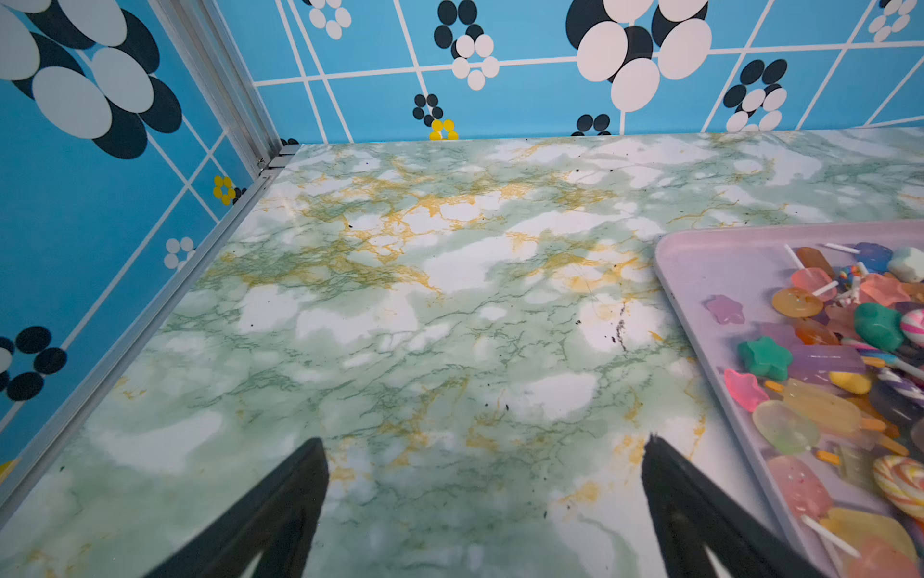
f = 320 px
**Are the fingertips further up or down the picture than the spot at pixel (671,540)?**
In the picture, the fingertips appear further up.

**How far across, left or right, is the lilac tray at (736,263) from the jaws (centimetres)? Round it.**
I'd say 20 centimetres to the right.

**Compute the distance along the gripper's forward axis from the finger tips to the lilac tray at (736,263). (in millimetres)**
Roughly 158 millimetres ahead of the tips.

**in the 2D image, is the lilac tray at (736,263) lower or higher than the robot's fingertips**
The lilac tray at (736,263) is higher in the 2D image.

